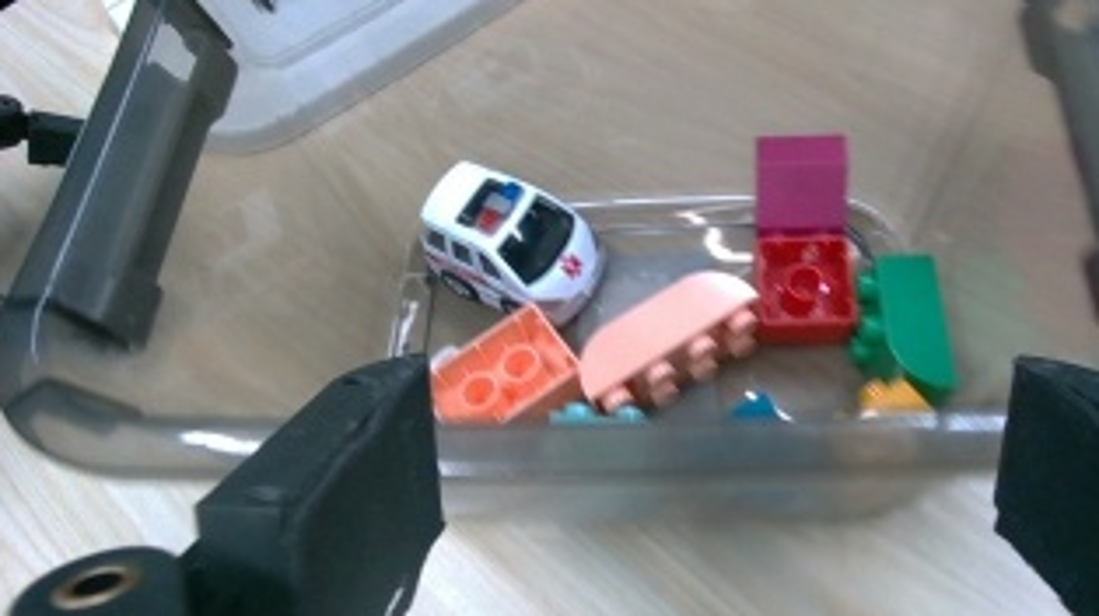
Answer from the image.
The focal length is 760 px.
<question>If motion from the teal building block at 901,341's position to the white toy car's position continued one more equal step, would it end up to the left or right of the white toy car?</question>
<answer>Left</answer>
<question>If a reach ended at the teal building block at 901,341 instead of the white toy car, which way must the arm go to fix it, right or left?</question>
<answer>Left</answer>
